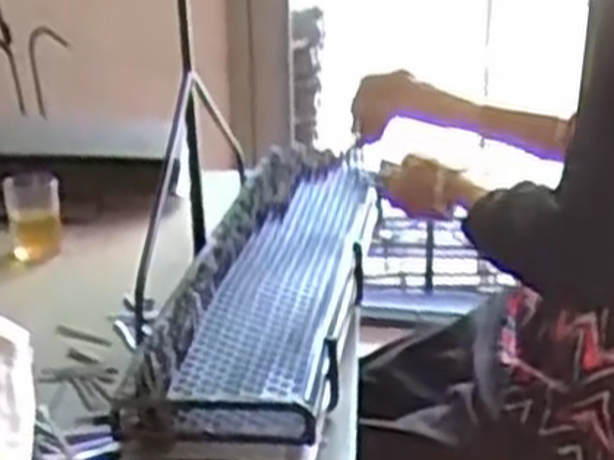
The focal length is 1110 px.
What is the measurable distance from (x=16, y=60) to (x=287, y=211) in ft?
3.373

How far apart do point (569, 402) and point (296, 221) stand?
38.0 cm

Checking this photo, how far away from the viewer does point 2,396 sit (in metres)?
0.842

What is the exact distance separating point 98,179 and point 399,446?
0.729 m

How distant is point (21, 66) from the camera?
80.40 inches

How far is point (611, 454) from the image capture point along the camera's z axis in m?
0.917

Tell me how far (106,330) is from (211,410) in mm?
300

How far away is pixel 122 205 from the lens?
63.68 inches

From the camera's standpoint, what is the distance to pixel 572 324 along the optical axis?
0.923 meters

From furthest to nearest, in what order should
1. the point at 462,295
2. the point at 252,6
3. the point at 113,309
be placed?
the point at 462,295, the point at 252,6, the point at 113,309

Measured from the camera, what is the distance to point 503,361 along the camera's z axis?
1025mm

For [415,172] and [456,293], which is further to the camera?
[456,293]

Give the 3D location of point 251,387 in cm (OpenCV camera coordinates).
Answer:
(-4.2, 11.9, 83.6)

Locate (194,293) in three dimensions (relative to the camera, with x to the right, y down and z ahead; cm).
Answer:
(-9.5, 5.4, 93.6)

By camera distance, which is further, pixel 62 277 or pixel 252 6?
pixel 252 6

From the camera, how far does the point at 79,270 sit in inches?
51.11

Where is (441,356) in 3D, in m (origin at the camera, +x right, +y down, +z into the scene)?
(0.150, 0.141, 1.235)

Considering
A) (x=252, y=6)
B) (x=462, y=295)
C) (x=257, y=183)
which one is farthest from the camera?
(x=462, y=295)

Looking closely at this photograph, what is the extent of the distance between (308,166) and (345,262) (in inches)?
8.70

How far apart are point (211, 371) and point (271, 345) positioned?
3.82 inches

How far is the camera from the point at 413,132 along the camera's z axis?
130.1cm

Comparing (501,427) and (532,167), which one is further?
(532,167)

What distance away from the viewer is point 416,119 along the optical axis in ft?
4.177
